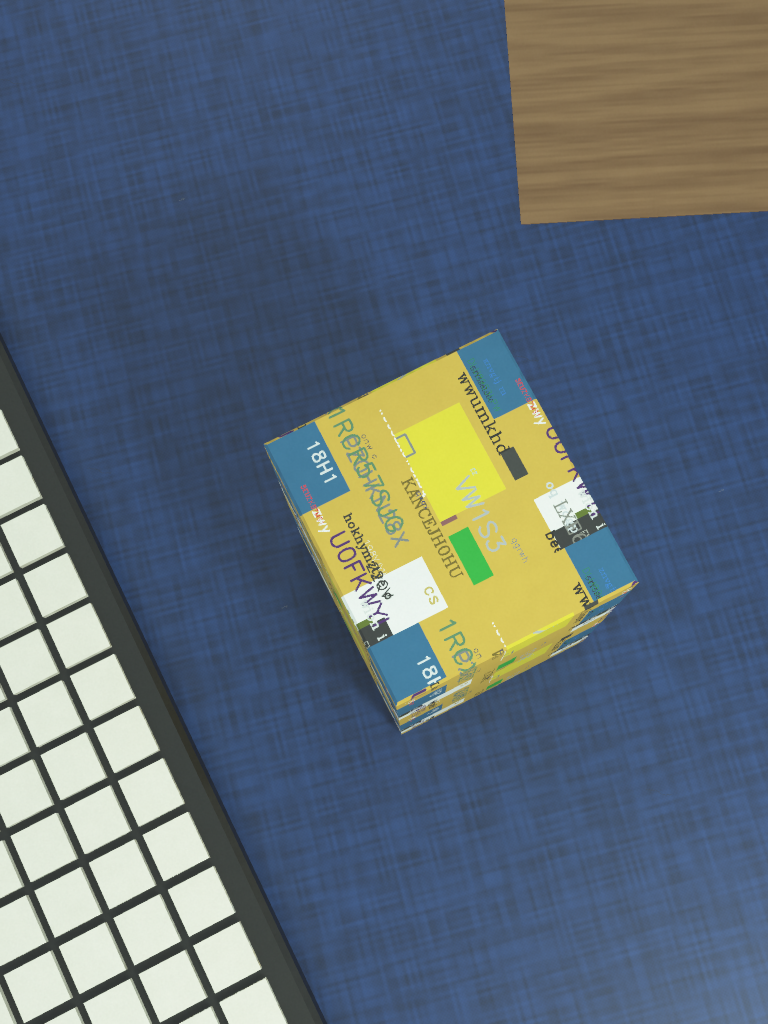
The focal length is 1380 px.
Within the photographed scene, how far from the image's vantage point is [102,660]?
0.454 metres

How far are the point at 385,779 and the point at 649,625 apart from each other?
10.3 centimetres

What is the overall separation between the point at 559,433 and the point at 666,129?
0.123m

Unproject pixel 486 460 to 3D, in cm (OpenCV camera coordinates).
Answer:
(2.7, -1.3, 35.8)

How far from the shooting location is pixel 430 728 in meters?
0.464

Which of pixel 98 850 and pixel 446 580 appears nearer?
pixel 446 580

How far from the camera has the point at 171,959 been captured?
43.3cm

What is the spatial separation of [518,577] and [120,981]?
195 millimetres

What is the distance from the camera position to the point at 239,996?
430mm

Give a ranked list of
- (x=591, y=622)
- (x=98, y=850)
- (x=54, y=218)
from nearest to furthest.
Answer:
(x=591, y=622), (x=98, y=850), (x=54, y=218)

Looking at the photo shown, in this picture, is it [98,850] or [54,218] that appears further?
[54,218]

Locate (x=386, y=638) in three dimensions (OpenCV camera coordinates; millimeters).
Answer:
(1, 32, 349)

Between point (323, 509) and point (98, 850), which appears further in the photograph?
point (98, 850)

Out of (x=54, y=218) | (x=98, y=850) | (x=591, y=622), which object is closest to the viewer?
(x=591, y=622)

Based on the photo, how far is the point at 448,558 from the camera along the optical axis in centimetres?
35.3

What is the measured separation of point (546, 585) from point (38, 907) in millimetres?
206

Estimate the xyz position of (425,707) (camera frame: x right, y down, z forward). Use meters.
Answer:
(0.012, 0.056, 0.398)

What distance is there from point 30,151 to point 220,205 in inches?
2.94

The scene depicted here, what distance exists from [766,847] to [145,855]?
202mm

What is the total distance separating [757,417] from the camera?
484mm

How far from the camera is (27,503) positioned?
1.533 ft

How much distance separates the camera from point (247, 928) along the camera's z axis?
438 mm

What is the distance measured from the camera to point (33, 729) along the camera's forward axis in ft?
1.476
